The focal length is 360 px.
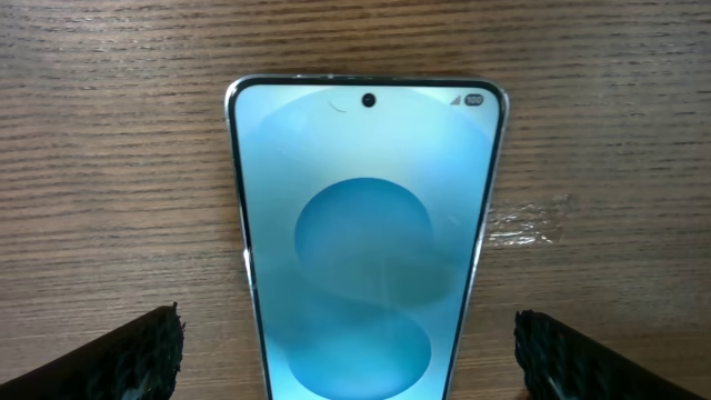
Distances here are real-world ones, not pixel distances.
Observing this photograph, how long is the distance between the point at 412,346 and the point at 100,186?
4.40 inches

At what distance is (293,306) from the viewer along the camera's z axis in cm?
11.7

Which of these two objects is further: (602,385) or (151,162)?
(151,162)

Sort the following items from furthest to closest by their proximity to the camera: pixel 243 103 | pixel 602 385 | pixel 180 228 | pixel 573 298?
1. pixel 573 298
2. pixel 180 228
3. pixel 243 103
4. pixel 602 385

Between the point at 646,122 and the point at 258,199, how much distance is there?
0.380 ft

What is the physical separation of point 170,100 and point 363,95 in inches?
2.03

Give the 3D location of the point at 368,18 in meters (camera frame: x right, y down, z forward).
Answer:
(0.003, -0.045, 0.089)

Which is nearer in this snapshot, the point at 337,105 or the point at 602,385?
the point at 602,385

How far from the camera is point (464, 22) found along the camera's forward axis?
91mm

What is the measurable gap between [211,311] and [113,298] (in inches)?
1.28

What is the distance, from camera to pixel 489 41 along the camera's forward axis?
0.093 meters

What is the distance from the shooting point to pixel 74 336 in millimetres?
128

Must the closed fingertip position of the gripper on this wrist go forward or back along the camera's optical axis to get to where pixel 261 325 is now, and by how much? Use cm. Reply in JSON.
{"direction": "forward", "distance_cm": 2.6}

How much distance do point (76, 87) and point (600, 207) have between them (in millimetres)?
158

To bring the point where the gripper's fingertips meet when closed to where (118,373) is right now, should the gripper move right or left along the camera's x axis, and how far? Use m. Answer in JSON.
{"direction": "left", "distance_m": 0.046}

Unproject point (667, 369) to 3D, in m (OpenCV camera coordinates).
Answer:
(0.136, 0.074, 0.157)

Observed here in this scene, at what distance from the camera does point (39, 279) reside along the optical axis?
0.382 ft

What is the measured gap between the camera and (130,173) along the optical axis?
103mm

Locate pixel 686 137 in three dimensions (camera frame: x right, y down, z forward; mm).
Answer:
(101, -20, 109)

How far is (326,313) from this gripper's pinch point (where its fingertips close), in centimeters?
2.5

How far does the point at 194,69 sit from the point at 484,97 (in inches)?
2.93

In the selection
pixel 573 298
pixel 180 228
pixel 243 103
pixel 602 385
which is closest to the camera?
pixel 602 385

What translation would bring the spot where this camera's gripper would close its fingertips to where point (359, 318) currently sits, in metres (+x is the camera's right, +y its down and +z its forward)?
(0.002, 0.005, 0.025)

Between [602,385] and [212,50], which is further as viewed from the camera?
[212,50]

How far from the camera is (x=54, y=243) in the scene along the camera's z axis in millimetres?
111

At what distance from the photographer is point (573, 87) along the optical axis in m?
0.100

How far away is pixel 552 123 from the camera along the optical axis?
104mm
